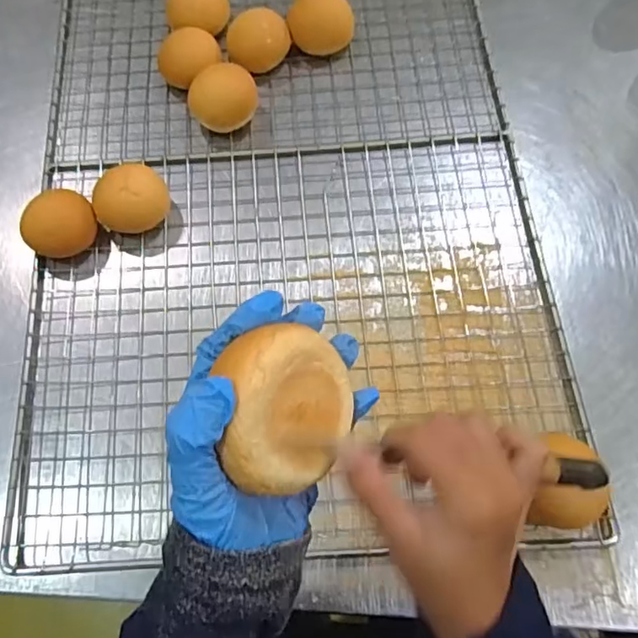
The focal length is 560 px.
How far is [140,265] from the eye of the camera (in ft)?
1.972

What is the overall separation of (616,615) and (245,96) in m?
0.627

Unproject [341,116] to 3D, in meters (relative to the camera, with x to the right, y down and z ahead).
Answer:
(0.022, -0.239, 0.681)

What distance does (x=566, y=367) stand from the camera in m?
0.571

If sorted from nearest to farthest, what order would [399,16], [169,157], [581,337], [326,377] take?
[326,377] < [581,337] < [169,157] < [399,16]

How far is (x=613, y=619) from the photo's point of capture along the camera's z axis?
49.0cm

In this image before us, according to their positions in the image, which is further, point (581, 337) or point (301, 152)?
point (301, 152)

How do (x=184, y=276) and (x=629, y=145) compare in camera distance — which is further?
(x=629, y=145)

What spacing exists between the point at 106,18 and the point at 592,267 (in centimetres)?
66.7

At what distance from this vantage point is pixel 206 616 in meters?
0.250

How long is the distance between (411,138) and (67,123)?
411mm

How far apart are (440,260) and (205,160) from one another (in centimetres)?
29.0

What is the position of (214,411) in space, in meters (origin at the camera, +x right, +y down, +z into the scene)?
(-0.044, 0.038, 0.224)

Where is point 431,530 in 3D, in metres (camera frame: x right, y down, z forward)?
(0.049, 0.095, 0.254)

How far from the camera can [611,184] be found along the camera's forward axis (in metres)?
0.657

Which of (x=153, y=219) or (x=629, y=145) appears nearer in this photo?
(x=153, y=219)

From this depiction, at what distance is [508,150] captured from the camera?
66.8 cm

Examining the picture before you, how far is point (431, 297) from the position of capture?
594 mm

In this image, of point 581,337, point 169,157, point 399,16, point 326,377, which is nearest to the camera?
point 326,377

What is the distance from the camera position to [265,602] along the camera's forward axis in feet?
0.862

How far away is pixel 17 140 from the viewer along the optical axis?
646mm

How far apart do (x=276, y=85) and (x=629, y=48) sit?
0.429 m

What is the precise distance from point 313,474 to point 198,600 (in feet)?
0.257
